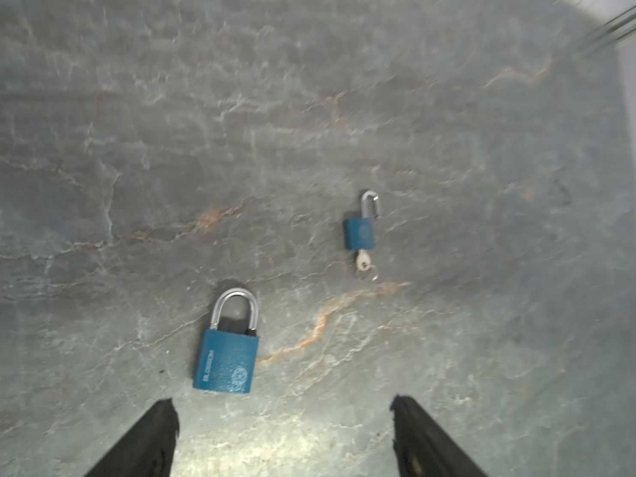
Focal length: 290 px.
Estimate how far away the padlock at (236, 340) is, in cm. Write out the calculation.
Physical size ≈ 3.6 cm
Opposite edges: (204, 335), (258, 345)
Size in the image = √((258 - 204)² + (345 - 335)²) = 55 px
Depth = focal length · physical size / size in the image = 290 · 3.6 / 55 = 19.0 cm
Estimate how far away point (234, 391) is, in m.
0.185
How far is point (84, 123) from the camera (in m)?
0.183
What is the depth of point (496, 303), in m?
0.309
